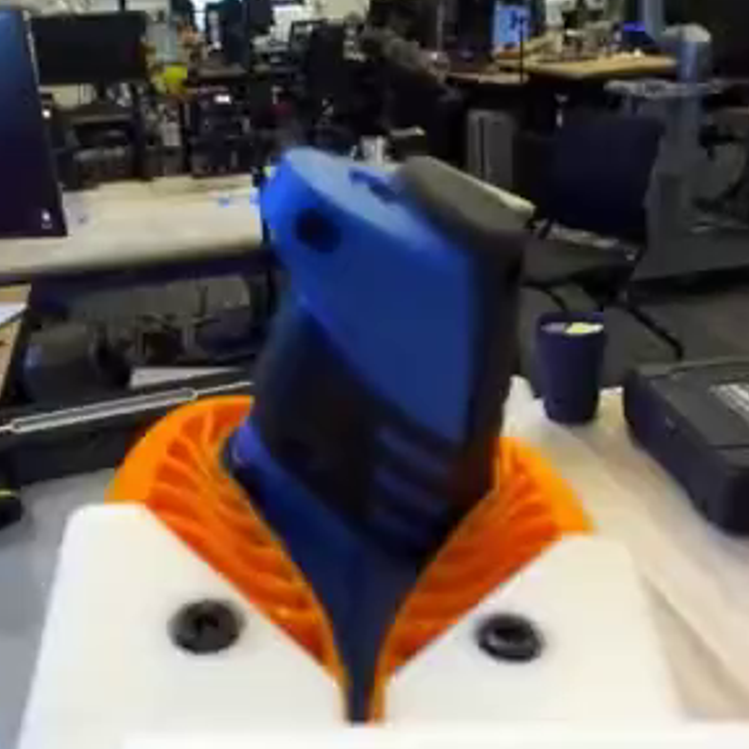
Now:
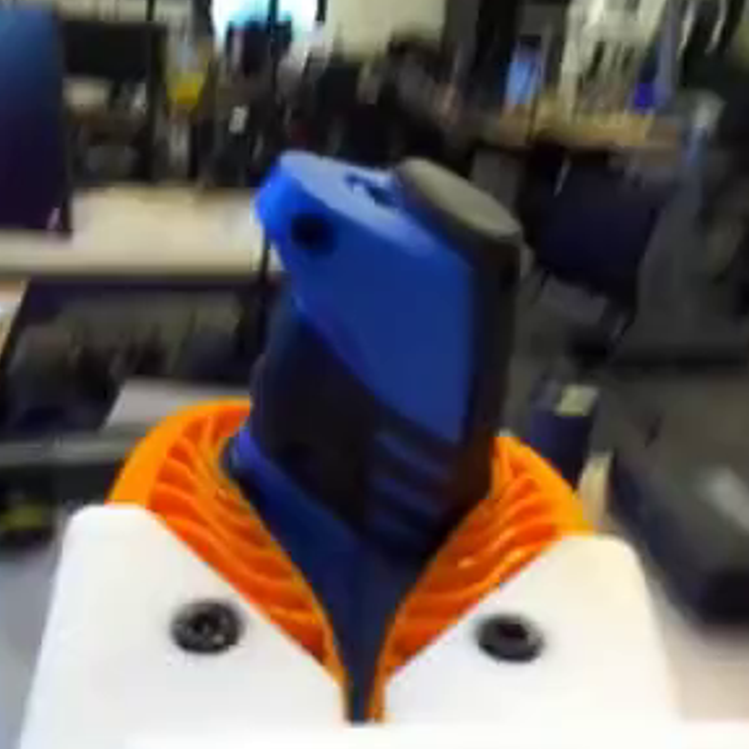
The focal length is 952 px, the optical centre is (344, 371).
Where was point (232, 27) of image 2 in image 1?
[210, 12]
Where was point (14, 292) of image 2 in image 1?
[19, 295]
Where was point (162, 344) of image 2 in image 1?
[175, 330]
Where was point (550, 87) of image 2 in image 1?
[536, 26]
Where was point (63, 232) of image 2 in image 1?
[59, 233]
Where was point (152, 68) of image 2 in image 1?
[133, 65]
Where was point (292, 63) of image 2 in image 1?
[275, 38]
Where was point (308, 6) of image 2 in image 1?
out of view
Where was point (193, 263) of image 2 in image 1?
[194, 246]
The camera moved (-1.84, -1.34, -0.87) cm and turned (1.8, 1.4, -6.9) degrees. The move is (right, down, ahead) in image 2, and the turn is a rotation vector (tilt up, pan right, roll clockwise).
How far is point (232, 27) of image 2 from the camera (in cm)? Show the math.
Match in image 1: (210, 12)
Lens distortion: small
Corrected for the turn = (210, 12) rotated by (-1.8, -1.4, 6.9) degrees = (230, 30)
Shift in y = 30 - 27 = 3 px, too small to triangulate
Depth ≈ 502.4 cm
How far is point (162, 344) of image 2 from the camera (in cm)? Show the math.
Match in image 1: (175, 330)
Lens distortion: small
Corrected for the turn = (175, 330) rotated by (-1.8, -1.4, 6.9) degrees = (156, 338)
Shift in x = 156 - 162 = -6 px, too small to triangulate
Depth ≈ 327.4 cm
